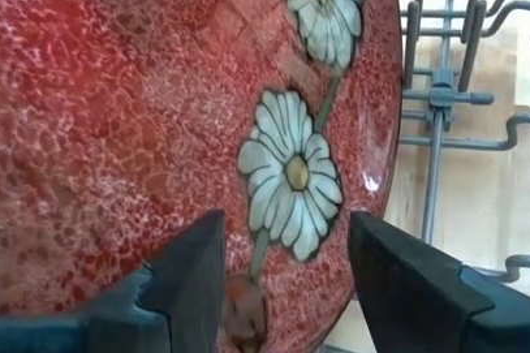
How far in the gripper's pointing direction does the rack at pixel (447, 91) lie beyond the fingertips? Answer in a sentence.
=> Moving straight along its axis, the tool tip reaches the level of the rack after 0.11 m.
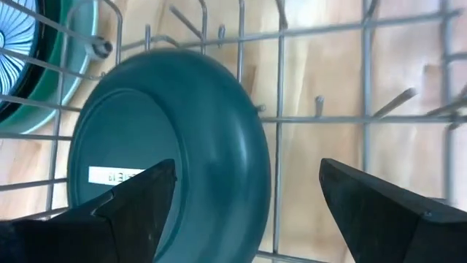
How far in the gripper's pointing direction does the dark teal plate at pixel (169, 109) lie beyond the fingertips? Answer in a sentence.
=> Moving straight along its axis, the tool tip reaches the level of the dark teal plate at pixel (169, 109) after 0.04 m.
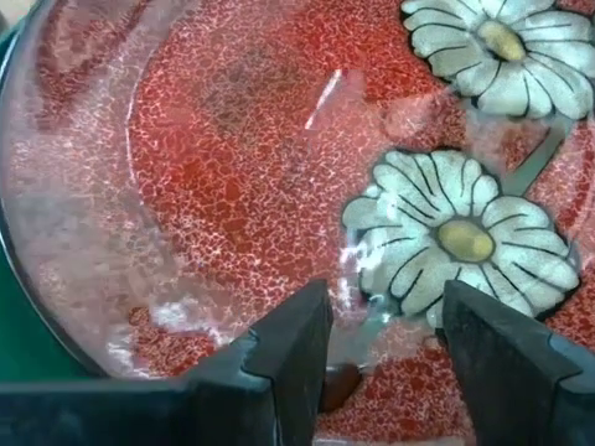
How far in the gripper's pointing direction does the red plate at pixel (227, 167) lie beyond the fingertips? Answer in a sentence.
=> Moving straight along its axis, the tool tip reaches the level of the red plate at pixel (227, 167) after 0.04 m.
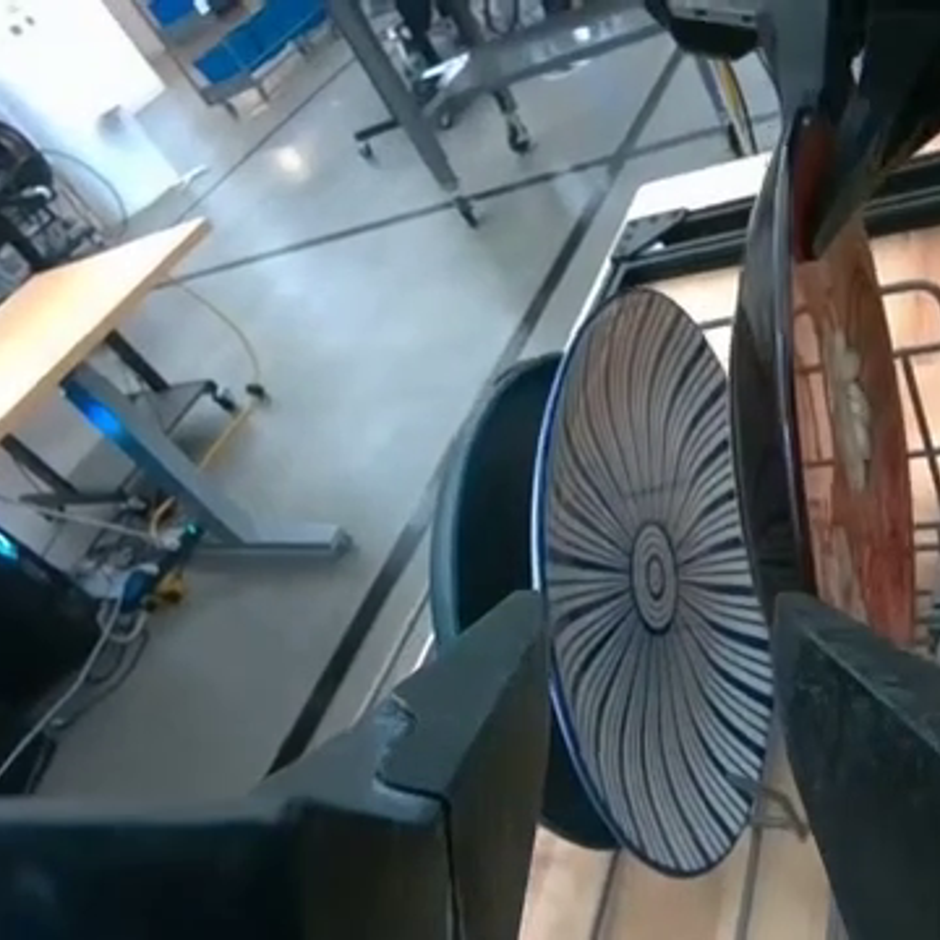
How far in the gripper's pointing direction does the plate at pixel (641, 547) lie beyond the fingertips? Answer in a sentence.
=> Moving straight along its axis, the tool tip reaches the level of the plate at pixel (641, 547) after 0.19 m.
